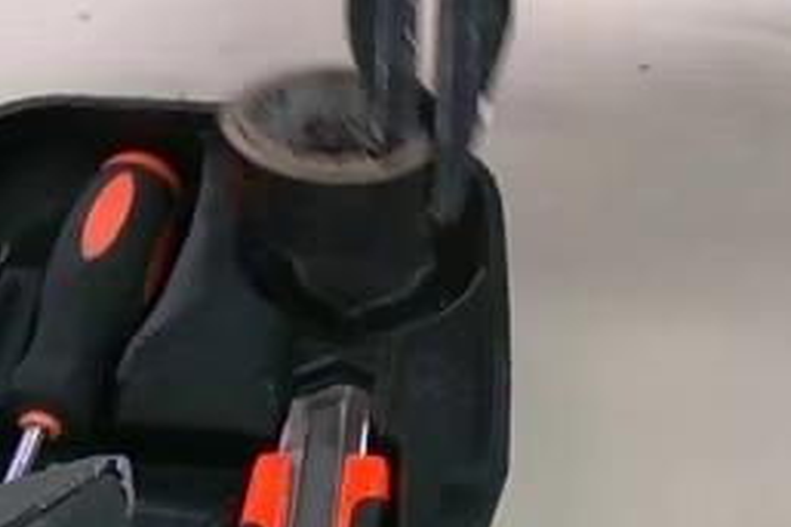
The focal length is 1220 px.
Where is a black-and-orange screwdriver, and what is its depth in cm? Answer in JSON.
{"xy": [121, 232], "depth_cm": 27.9}
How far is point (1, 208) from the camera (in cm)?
29.9
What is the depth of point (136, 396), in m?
0.26
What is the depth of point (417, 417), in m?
0.25
